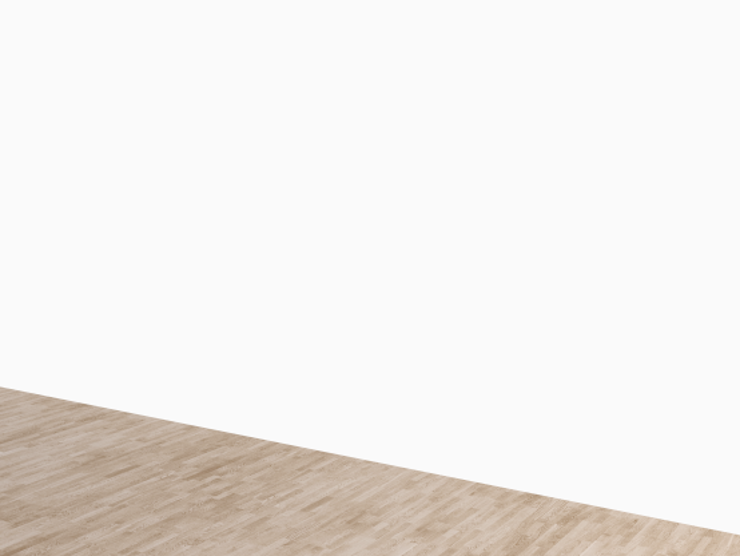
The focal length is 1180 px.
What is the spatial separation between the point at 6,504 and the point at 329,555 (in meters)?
1.16

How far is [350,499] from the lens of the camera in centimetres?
424

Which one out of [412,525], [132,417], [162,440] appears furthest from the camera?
[132,417]

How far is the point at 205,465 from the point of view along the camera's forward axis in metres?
4.53

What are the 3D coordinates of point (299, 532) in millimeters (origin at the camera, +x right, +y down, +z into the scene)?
(-230, 835, 3863)

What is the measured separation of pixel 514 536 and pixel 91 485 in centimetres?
151

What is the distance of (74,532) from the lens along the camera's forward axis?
3.74 meters

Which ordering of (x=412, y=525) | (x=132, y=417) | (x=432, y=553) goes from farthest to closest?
(x=132, y=417) > (x=412, y=525) > (x=432, y=553)

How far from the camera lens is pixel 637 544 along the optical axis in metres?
3.95

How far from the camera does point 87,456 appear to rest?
4565mm

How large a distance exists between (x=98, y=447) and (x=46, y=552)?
1165 millimetres

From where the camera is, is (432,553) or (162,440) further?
(162,440)

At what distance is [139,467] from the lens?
176 inches

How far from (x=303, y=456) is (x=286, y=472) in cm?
23

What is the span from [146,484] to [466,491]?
118 cm

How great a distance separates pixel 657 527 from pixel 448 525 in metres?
0.72

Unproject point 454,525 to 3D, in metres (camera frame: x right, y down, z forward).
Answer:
(0.28, 0.84, 4.02)

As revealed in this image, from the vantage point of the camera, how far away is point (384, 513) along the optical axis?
4.10 meters

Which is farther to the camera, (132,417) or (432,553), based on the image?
(132,417)

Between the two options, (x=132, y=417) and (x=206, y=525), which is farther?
(x=132, y=417)

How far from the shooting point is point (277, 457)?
4.69 meters

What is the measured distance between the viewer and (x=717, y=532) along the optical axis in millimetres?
4114

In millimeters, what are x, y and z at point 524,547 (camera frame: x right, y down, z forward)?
(494, 867, 3857)
